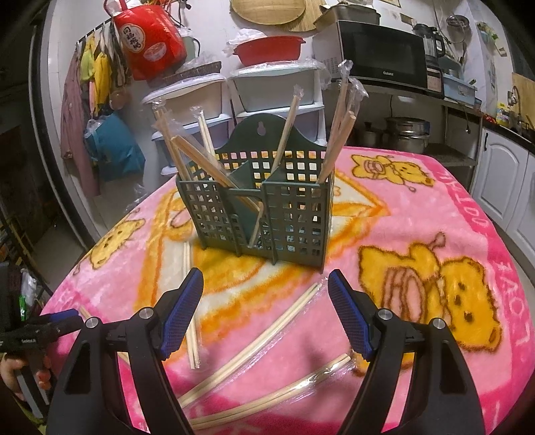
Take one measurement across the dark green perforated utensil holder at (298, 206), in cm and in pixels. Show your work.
Real size: about 17.5 cm
Edges: (245, 254), (267, 113)
Apparent size = sqrt((267 - 245)^2 + (254 - 113)^2) = 143 px
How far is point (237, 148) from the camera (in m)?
0.256
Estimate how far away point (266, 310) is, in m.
0.195
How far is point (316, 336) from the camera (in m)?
0.162
